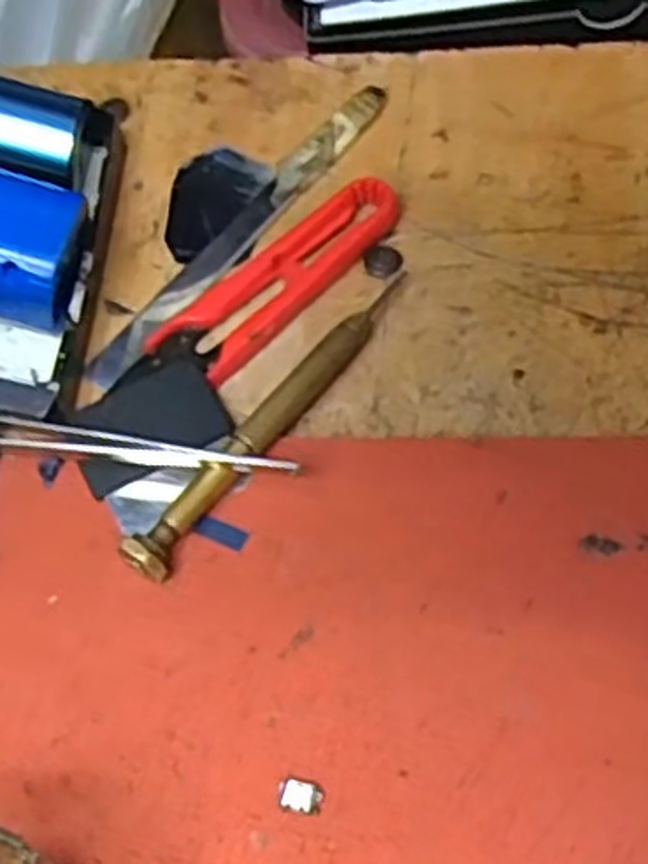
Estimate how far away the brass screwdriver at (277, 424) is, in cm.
27.2
